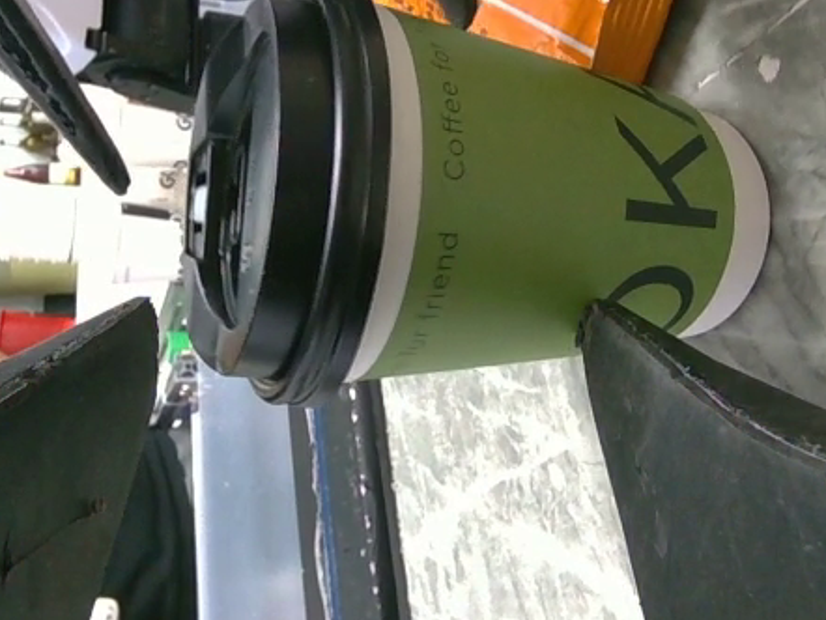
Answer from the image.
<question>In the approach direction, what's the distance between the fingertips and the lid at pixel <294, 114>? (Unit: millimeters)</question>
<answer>~8 mm.</answer>
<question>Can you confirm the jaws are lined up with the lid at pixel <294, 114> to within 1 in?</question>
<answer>Nope.</answer>
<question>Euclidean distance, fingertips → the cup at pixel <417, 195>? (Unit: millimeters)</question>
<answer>~37 mm.</answer>
